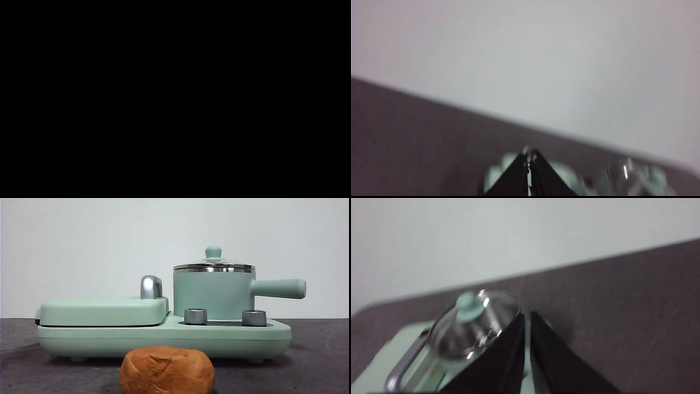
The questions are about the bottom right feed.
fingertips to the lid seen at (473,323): left 8 cm / down 16 cm / forward 23 cm
